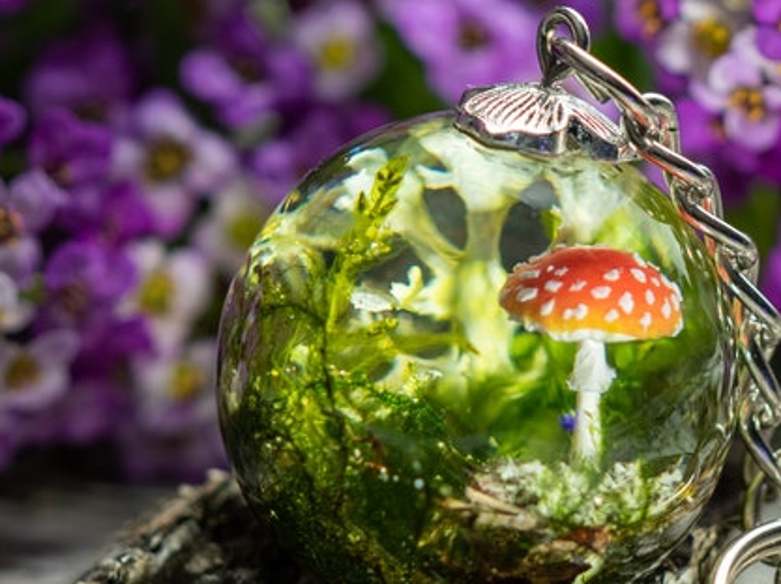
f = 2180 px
<question>Kindly provide the distance between the resin sphere keychain at <478, 365> and the silver bail cap at <544, 107>.</question>
<answer>about 1.7 cm</answer>
<question>Find the distance between the mushroom stem and the camera.</question>
<answer>about 12.3 cm</answer>
<question>From the camera, how far is the silver bail cap at <544, 107>?</question>
<answer>about 12.9 cm</answer>
